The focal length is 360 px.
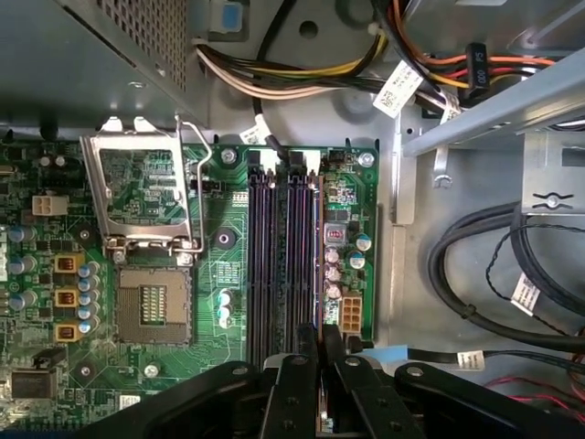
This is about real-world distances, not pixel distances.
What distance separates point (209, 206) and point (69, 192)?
0.075 metres

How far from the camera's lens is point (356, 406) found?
0.085 m

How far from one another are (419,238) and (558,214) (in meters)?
0.071

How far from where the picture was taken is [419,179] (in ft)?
0.669

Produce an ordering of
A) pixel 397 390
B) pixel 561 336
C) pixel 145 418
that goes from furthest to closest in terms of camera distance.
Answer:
pixel 561 336 → pixel 397 390 → pixel 145 418

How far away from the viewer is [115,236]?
7.35 inches

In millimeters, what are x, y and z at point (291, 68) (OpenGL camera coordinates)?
(-1, 81, -188)

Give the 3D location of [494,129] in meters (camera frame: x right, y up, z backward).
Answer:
(0.078, 0.036, -0.139)

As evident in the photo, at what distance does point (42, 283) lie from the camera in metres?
0.193

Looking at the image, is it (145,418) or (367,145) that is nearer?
(145,418)

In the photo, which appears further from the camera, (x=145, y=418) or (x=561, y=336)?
(x=561, y=336)

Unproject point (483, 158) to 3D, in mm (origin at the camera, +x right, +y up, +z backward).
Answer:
(108, 37, -203)

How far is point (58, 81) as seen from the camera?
121 mm

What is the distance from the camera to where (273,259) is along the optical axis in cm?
18.8

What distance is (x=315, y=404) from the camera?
0.087m

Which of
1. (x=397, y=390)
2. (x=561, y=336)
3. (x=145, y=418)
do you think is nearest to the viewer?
(x=145, y=418)

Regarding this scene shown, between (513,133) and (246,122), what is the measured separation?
0.128 metres

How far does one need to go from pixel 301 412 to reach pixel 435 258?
144mm

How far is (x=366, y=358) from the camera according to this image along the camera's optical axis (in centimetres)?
12.2

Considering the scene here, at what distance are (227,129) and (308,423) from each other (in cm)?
15.9

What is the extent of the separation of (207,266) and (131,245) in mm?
40

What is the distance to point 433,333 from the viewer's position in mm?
211

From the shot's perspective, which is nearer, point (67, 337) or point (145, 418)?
point (145, 418)
